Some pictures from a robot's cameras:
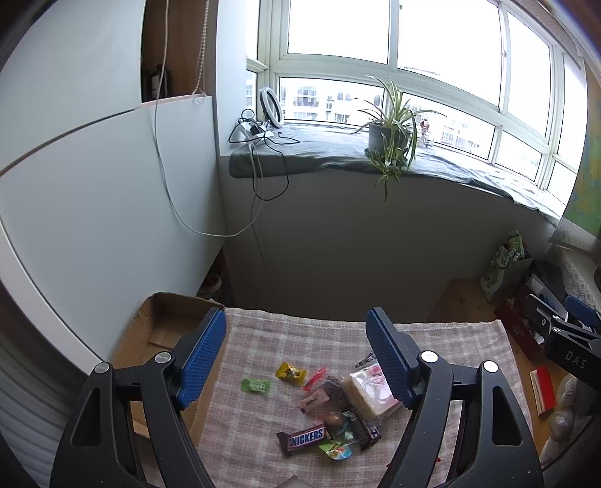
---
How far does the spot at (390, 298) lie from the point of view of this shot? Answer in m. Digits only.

0.936

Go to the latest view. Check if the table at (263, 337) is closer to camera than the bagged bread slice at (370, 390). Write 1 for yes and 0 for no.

0

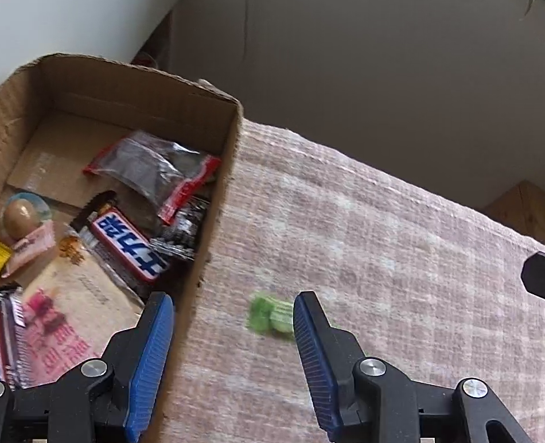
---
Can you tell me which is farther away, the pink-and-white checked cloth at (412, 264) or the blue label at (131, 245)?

pink-and-white checked cloth

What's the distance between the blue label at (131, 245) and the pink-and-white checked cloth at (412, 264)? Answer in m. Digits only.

0.221

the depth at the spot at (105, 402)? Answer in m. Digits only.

0.066

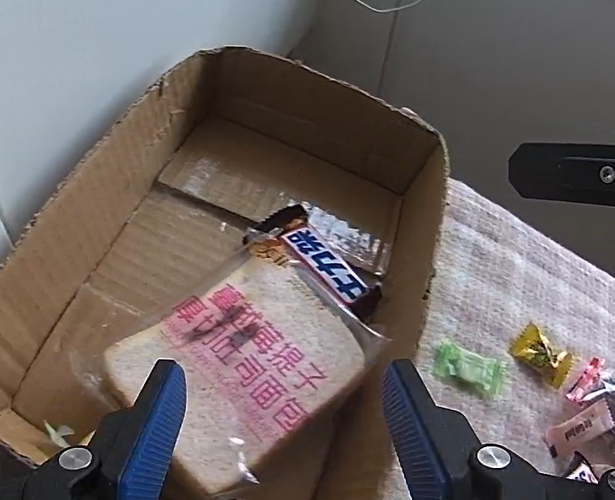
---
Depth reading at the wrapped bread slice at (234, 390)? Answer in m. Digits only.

0.181

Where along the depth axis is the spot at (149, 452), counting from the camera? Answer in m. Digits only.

0.082

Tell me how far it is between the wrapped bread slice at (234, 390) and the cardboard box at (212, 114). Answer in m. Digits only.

0.210

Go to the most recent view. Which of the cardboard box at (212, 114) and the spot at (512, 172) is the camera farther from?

cardboard box at (212, 114)

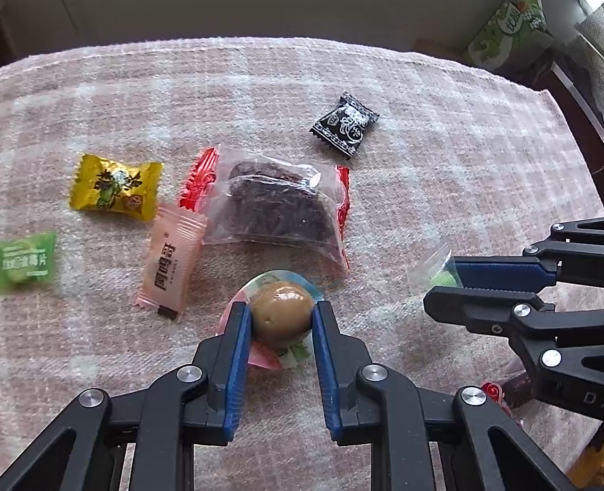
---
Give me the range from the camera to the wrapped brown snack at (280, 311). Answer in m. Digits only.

0.120

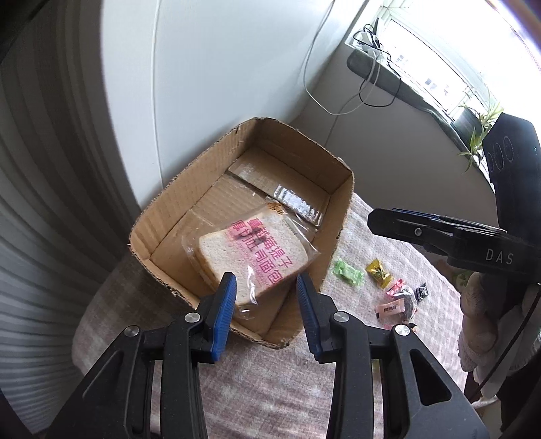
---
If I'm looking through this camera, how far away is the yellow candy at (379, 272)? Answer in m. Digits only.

0.284

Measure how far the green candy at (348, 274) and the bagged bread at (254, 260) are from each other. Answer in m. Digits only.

0.151

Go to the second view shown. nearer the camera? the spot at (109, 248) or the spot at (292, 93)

spot at (109, 248)

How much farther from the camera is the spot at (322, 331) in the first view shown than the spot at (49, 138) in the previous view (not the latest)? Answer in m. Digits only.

0.279

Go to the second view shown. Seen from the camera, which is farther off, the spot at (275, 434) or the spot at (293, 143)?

spot at (293, 143)

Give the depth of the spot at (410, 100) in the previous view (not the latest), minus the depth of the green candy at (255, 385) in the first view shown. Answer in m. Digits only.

-0.098

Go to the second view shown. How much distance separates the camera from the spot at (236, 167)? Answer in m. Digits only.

0.273

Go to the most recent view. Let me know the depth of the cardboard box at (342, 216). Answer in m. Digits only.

0.242

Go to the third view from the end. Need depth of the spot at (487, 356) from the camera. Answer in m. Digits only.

0.274

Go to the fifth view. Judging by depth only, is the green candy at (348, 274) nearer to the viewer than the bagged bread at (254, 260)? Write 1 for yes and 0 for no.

0

